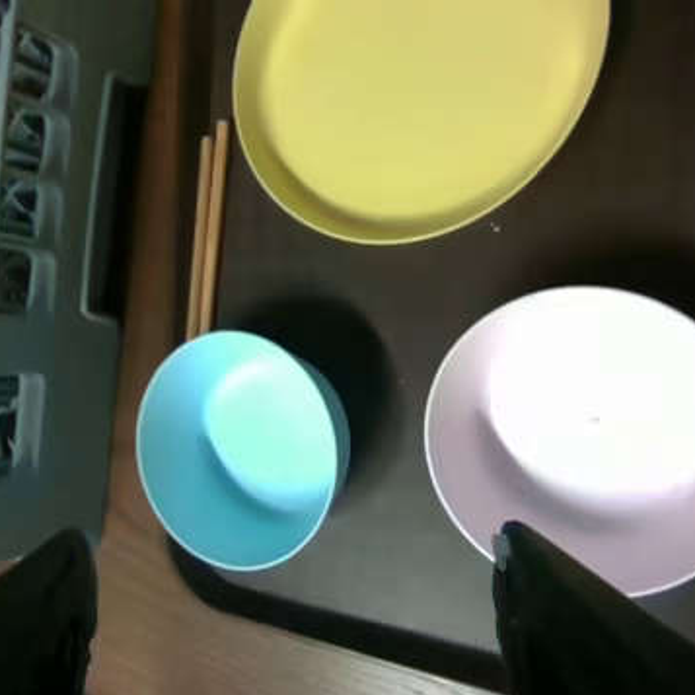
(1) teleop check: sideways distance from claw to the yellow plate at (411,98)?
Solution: Right: 0.063 m.
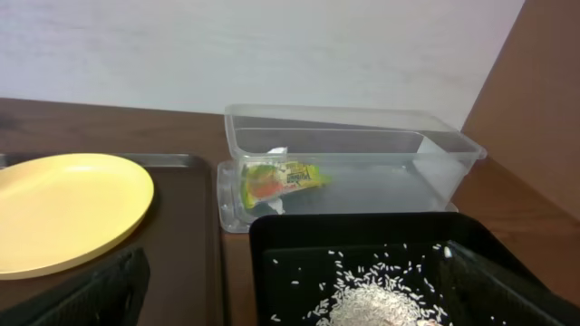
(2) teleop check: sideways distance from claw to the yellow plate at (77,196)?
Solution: Left: 0.243 m.
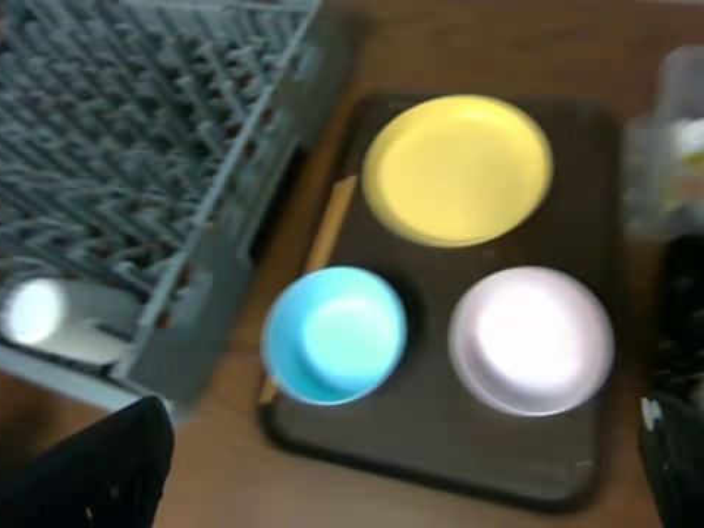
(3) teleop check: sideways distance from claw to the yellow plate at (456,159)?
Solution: Right: 0.062 m.
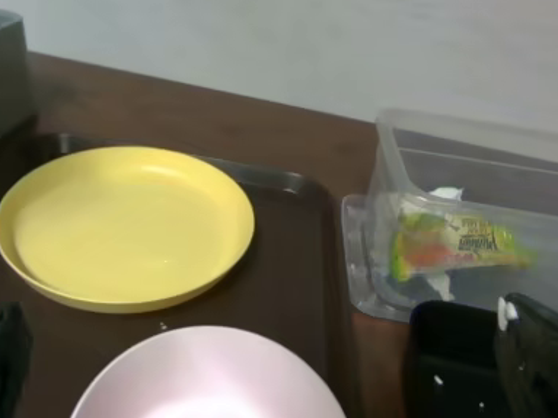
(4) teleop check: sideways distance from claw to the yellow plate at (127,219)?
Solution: Left: 0.101 m.
